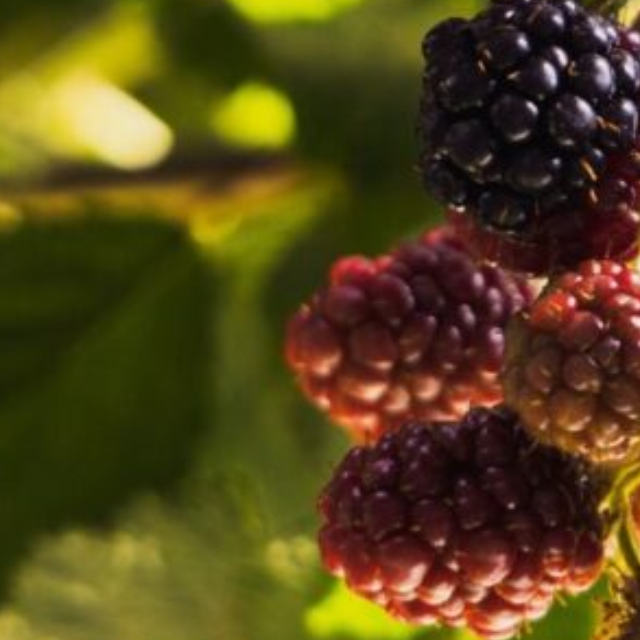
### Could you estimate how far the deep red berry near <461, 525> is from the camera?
26.3 centimeters

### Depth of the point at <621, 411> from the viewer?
25.5 centimeters

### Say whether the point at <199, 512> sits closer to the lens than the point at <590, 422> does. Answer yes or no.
no

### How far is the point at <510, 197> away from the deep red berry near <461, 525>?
2.5 centimeters

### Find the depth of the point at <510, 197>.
26.2 centimeters

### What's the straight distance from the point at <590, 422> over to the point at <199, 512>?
10.7 centimeters

